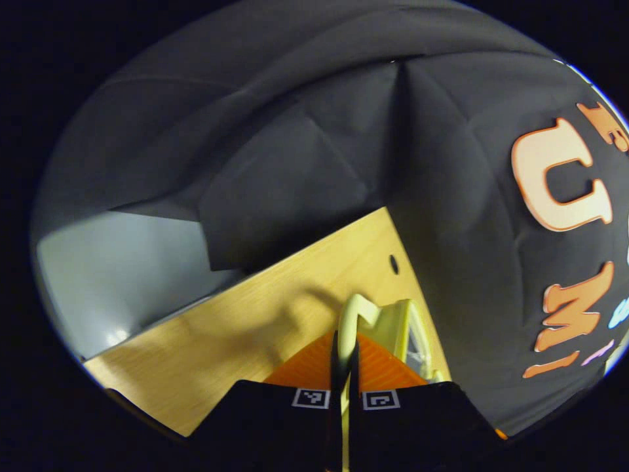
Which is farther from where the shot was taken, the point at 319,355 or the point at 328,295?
the point at 328,295

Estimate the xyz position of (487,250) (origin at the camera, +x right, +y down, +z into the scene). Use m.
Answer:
(0.500, 0.047, 0.459)

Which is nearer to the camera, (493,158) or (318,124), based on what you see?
(493,158)

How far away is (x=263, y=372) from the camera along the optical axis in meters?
0.165

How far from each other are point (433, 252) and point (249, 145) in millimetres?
733

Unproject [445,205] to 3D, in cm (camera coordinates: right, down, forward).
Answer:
(37.2, -10.3, 51.2)

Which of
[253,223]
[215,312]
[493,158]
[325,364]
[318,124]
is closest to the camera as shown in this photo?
[325,364]

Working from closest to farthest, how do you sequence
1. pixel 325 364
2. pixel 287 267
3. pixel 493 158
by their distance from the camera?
pixel 325 364 → pixel 287 267 → pixel 493 158

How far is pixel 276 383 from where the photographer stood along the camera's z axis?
0.076 m

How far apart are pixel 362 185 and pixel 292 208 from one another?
10.25 inches

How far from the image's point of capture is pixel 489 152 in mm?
372

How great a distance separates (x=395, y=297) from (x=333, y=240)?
261 mm

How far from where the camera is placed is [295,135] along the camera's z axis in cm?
60.8

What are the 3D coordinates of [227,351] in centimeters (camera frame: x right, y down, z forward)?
(-8.5, 11.7, 15.3)

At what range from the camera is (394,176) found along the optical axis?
59.6 centimetres

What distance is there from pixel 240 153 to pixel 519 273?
3.386 feet

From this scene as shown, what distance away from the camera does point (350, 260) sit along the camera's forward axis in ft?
1.233

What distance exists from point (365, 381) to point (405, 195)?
61.6cm

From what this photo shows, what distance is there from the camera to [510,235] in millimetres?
399

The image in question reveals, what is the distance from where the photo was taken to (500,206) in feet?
1.310

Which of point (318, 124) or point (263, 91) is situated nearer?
point (263, 91)

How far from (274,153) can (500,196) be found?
713 mm

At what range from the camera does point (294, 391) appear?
0.065 m
